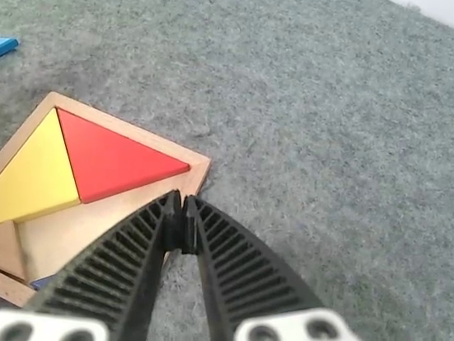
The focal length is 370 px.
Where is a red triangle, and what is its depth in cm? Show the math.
Position in the image: (111, 163)
Edges: (98, 199), (124, 136)
Size in the image = sqrt((124 - 98)**2 + (199 - 136)**2) = 68 px
Actual size ~ 4.3 cm
Depth = focal length * actual size / size in the image = 370 * 4.3 / 68 = 23.4 cm
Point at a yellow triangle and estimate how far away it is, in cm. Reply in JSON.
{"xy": [35, 184], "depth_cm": 22.2}
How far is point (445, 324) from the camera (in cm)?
21.6
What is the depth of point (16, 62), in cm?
27.4
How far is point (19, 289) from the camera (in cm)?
19.4
